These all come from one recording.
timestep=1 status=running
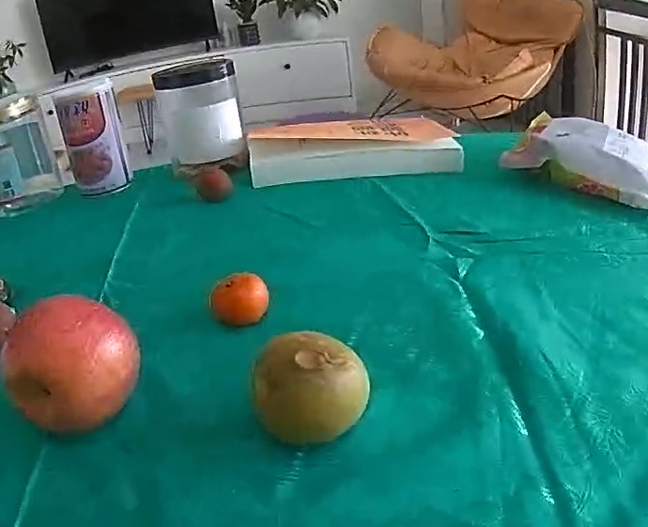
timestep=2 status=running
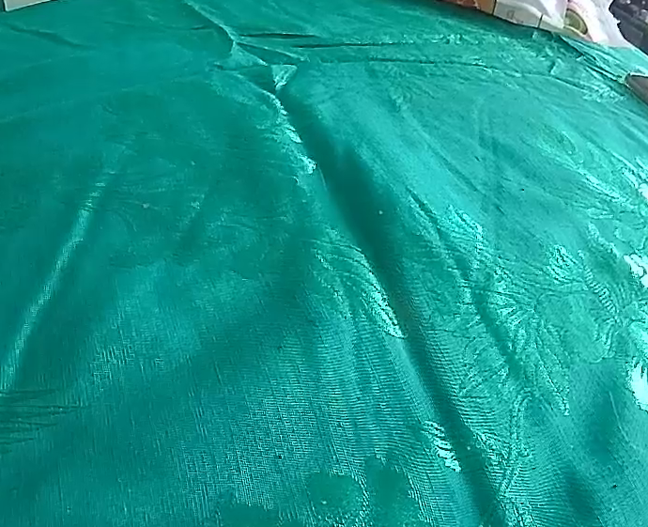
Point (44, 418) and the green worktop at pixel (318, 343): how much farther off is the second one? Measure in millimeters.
27 millimetres
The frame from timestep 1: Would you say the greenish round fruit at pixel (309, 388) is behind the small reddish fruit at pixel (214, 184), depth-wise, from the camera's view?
no
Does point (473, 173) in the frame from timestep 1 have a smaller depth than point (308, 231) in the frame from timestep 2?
no
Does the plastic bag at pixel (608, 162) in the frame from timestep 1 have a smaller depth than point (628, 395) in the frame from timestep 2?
no
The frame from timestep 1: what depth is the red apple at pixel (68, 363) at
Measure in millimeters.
247 millimetres
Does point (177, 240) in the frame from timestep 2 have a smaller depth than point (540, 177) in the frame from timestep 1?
yes
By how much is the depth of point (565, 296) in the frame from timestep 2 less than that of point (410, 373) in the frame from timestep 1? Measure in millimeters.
117 millimetres
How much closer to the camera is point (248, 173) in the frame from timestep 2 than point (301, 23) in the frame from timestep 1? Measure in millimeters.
2575 millimetres
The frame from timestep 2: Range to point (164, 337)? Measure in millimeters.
149 millimetres
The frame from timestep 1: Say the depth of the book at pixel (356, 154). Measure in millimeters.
571 millimetres
